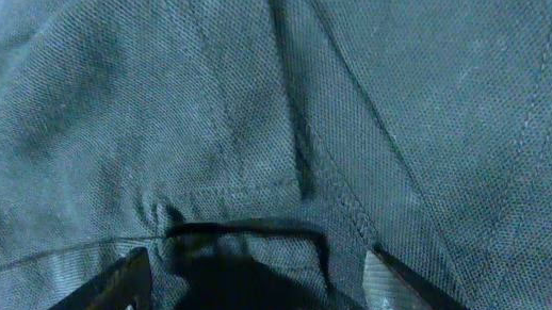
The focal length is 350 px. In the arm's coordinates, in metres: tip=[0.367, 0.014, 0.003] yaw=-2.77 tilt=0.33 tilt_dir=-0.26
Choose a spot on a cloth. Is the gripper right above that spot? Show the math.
Cloth: at (350, 91)
Going straight down, the gripper lands at: (270, 252)
Offset right in the image ~ 0.019 m
Offset up in the image ~ 0.047 m
Image right, in the arm's axes = (cos(yaw), sin(yaw)) = (cos(-2.77), sin(-2.77)) = (-0.932, -0.363)
Image up, in the arm's axes = (-sin(yaw), cos(yaw)) = (0.363, -0.932)
Move = offset right * image right + offset up * image up = 0.019 * (-0.932, -0.363) + 0.047 * (0.363, -0.932) = (-0.001, -0.051) m
New position = tip + move = (0.367, 0.014) + (-0.001, -0.051) = (0.366, -0.037) m
Length of the move = sqrt((-0.001)**2 + (-0.051)**2) = 0.051 m
Lined up (within 0.02 m)? 0.051 >= 0.02, so no
